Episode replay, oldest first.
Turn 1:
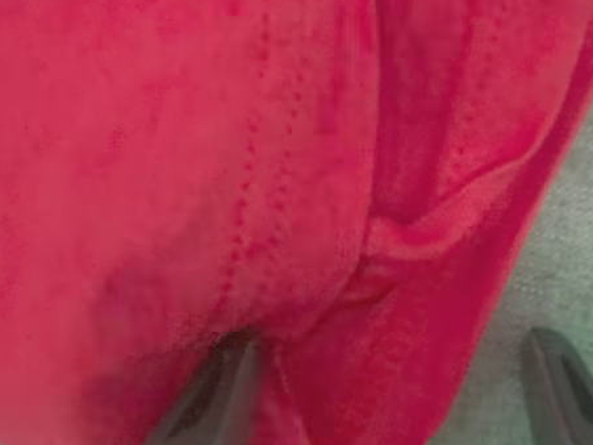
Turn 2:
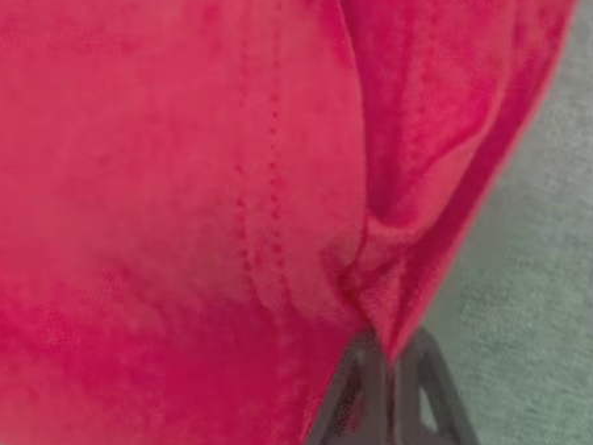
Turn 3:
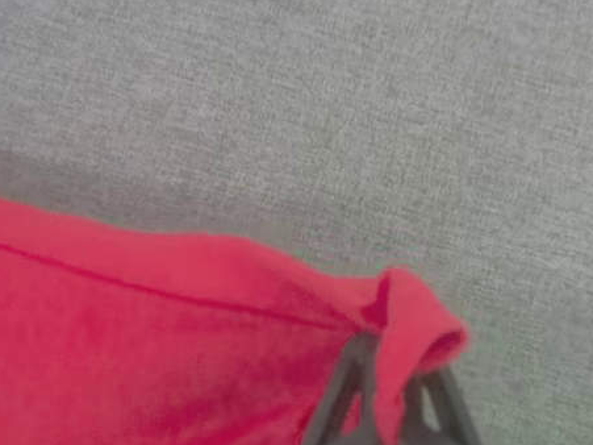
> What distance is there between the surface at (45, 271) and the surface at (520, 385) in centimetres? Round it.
12
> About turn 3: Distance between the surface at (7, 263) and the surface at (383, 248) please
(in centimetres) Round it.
9
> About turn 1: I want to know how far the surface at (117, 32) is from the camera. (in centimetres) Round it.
11
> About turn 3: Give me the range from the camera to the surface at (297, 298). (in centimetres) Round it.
15
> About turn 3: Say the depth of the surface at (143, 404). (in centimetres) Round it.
15
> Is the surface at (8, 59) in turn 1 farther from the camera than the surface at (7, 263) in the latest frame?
Nope.
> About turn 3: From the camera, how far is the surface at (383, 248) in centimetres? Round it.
17
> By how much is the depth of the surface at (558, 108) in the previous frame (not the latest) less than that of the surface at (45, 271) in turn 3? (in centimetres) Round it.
4
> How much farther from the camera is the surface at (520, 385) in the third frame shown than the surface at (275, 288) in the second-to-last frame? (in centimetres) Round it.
4
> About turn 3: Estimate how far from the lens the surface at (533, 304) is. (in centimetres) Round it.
17
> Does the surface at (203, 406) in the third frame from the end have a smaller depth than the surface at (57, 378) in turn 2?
Yep.
